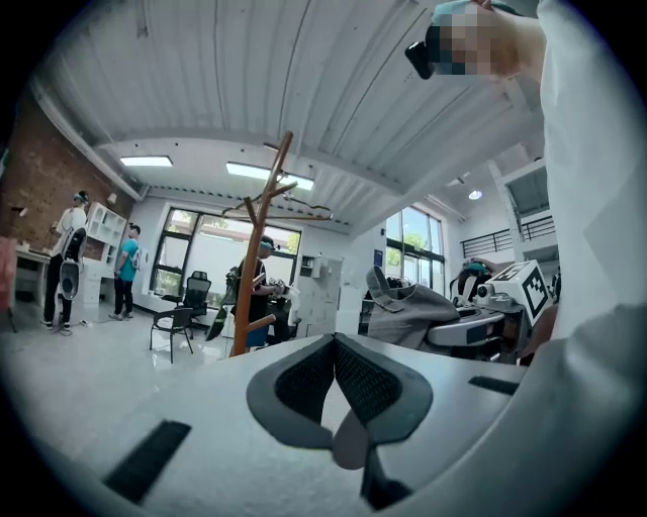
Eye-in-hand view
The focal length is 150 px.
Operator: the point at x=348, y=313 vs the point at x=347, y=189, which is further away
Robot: The point at x=348, y=313.
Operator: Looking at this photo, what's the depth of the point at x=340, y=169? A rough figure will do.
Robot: 1.8 m.
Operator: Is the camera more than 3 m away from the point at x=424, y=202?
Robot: Yes.
